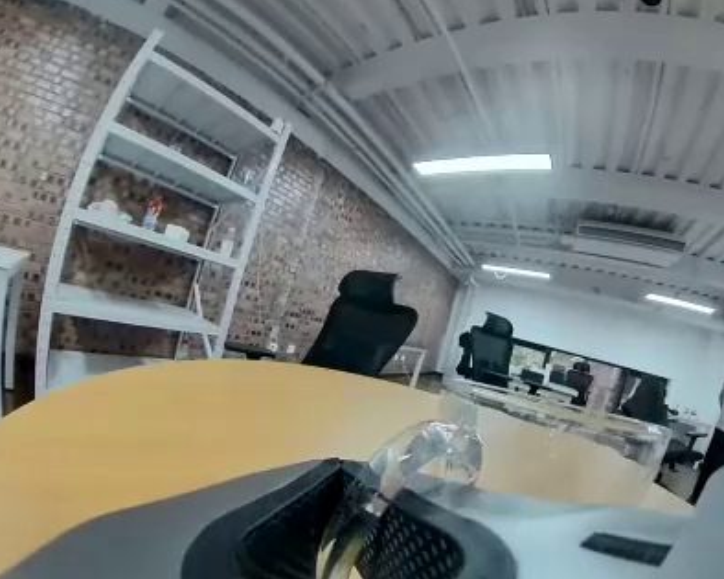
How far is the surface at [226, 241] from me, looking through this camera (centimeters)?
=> That's 155.0cm.
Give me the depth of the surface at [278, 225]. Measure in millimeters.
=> Looks like 2412mm.
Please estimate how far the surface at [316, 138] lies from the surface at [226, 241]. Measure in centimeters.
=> Best guess: 159.6cm.
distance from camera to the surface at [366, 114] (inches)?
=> That's 105.8in.
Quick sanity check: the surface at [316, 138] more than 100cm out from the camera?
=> Yes
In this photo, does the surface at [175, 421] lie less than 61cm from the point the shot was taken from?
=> Yes
